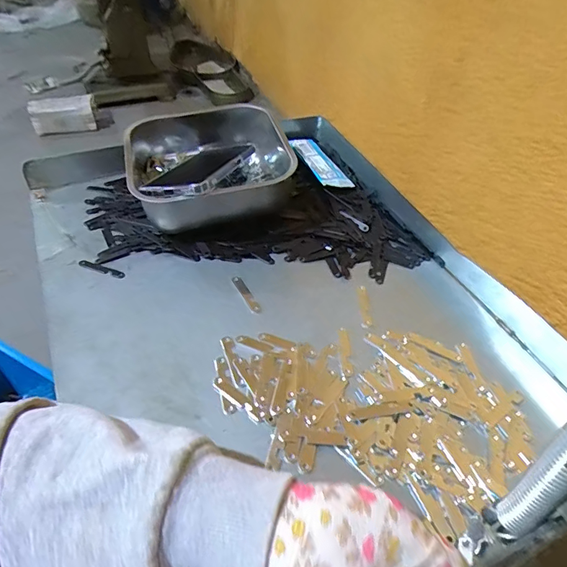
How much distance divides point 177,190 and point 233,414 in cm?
22.3

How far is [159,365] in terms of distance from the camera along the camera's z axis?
0.392 metres

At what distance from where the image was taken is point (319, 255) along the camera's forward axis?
1.640 feet

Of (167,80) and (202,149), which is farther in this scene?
(167,80)

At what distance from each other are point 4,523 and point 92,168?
0.450 metres

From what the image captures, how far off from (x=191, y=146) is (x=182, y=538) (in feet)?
1.559

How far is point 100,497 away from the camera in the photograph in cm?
23.6

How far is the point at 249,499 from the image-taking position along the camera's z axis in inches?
9.11

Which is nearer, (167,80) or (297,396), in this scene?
(297,396)

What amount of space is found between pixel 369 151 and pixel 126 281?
1.358 meters

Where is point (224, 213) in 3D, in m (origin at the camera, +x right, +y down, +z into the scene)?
(-0.064, -0.076, 0.499)

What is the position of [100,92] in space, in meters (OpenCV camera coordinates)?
(-0.884, -0.923, 2.225)

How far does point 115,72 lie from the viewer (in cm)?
234.5

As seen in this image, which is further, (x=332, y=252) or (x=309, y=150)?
(x=309, y=150)

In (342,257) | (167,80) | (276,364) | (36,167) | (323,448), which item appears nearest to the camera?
(323,448)

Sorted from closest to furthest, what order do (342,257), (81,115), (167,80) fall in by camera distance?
1. (342,257)
2. (81,115)
3. (167,80)

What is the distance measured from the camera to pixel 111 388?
37.4 centimetres

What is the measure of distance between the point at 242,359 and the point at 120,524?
182 mm

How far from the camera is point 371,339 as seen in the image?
42.4 cm

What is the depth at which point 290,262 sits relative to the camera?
496mm

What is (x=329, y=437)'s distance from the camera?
35.1 centimetres

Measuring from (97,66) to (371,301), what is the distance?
2260mm

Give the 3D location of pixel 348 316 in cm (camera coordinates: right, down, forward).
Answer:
(6.2, 3.2, 43.7)
